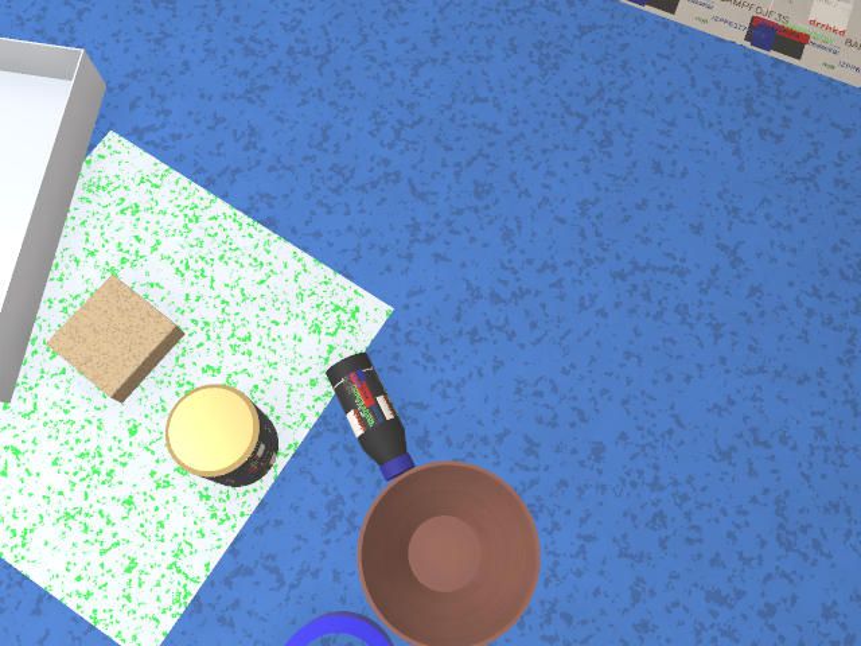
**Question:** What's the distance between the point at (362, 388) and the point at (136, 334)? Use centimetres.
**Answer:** 21.6

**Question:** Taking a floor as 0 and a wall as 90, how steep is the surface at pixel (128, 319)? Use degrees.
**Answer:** 0

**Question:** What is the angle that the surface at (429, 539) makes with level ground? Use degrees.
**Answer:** 0

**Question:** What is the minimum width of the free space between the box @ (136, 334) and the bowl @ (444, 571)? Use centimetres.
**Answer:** 24.9

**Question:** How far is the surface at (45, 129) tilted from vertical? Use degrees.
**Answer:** 90

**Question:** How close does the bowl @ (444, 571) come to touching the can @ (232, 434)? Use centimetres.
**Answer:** 10.1

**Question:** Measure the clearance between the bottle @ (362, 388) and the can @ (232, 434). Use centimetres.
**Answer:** 6.3

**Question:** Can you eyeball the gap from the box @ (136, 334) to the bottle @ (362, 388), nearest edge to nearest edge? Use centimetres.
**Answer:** 14.5

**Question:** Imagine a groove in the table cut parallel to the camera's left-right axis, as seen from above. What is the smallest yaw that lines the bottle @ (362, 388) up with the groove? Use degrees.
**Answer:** 63

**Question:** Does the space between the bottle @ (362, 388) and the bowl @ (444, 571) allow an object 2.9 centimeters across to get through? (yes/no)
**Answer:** no

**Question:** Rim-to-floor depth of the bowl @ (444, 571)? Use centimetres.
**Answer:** 6.7

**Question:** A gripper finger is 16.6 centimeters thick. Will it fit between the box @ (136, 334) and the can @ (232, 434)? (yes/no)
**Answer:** no

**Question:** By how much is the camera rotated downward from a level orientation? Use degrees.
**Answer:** 73

